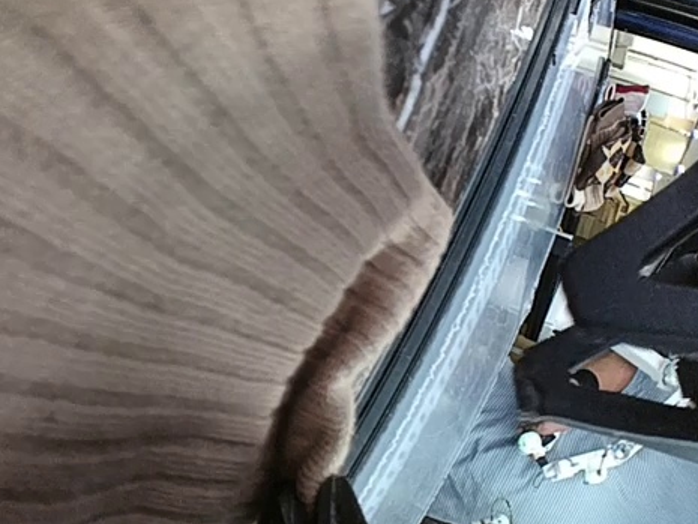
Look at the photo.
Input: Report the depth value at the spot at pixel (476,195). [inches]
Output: 8.0
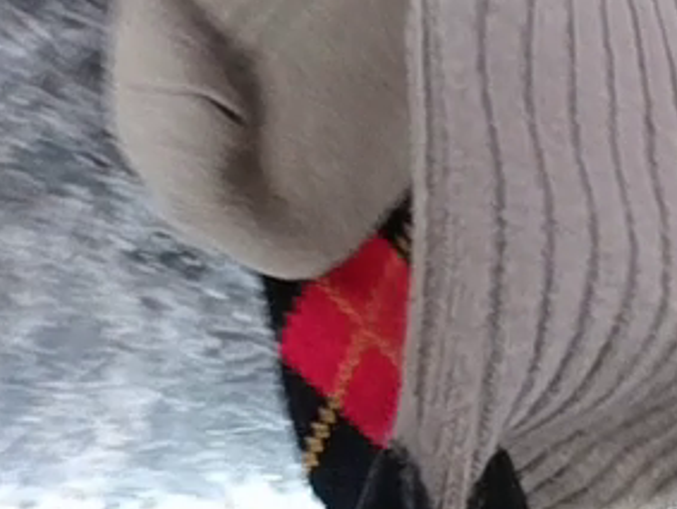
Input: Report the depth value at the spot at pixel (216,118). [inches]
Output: 6.4
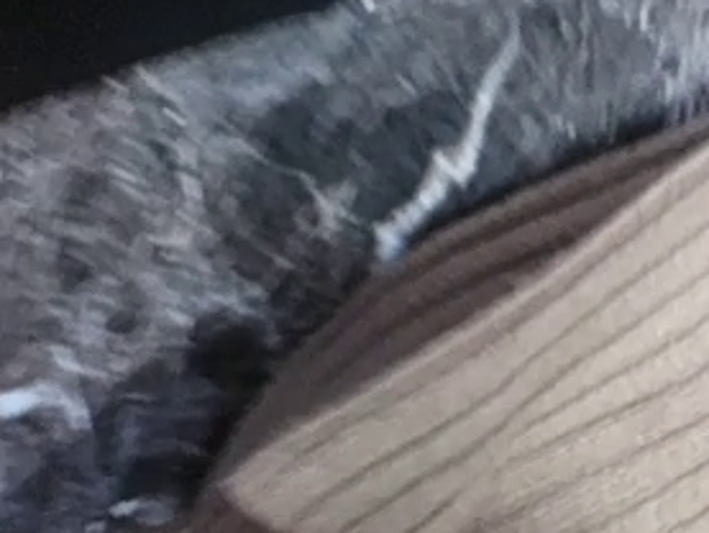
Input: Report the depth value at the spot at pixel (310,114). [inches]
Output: 4.8
